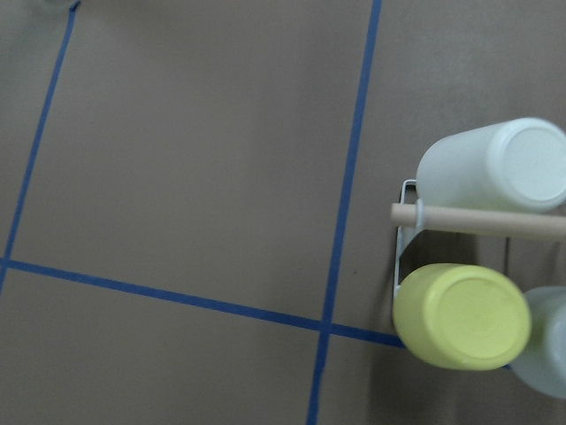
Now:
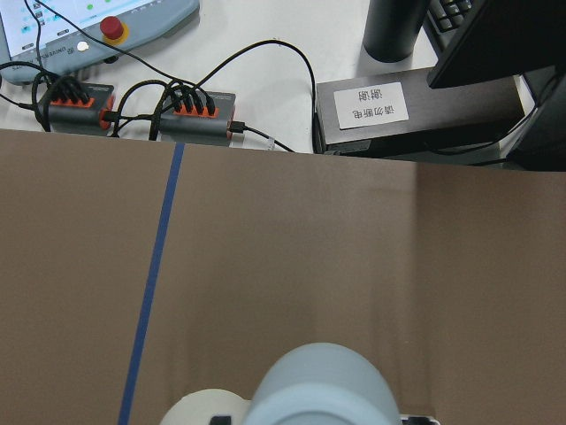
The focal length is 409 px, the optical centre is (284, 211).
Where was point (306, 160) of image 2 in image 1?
out of view
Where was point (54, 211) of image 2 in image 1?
[265, 36]
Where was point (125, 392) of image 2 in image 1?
[342, 184]
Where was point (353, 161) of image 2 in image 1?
out of view
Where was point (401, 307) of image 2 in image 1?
out of view
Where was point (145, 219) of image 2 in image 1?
[352, 37]
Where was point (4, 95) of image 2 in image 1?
out of view
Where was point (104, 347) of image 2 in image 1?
[321, 147]
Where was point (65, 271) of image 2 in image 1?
[280, 86]
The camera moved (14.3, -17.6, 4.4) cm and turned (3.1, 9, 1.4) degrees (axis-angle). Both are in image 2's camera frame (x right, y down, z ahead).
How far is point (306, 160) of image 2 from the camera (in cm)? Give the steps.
Same point in image 1: out of view, so can't triangulate
Depth by eye ~ 42.8 cm
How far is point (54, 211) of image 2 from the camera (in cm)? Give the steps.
Same point in image 1: (265, 36)
Lens distortion: small
With the camera's turn undone = (265, 36) rotated by (-3.1, -9, -1.4) degrees = (197, 60)
Shift in y = 60 - 211 = -151 px
Pixels from centre = 60 - 211 = -151 px
Depth = (focal length * move down - pixels from centre * move ahead) / shift = (409 * (-17.6) - (-151) * 4.4) / (-151) = (-7198.4 - (-664.4)) / (-151) = -6534 / (-151) = 43.3 cm
